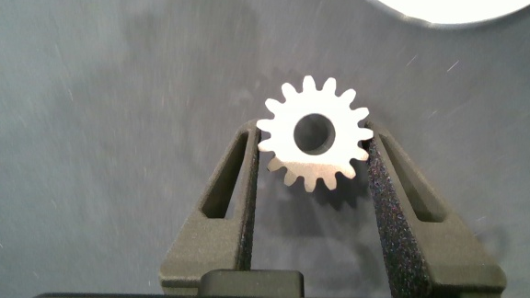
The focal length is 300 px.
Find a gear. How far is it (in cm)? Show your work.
Pixel: (316, 163)
Opposite edges: (311, 76), (318, 178)
Apparent span = √((318 - 311)² + (178 - 76)²) = 102 px
Actual span ≈ 3.5 cm
Distance from the camera = focal length × actual span / apparent span = 300 × 3.5 / 102 = 10.3 cm
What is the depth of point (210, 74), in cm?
15.8
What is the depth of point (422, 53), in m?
0.158
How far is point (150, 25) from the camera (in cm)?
15.8
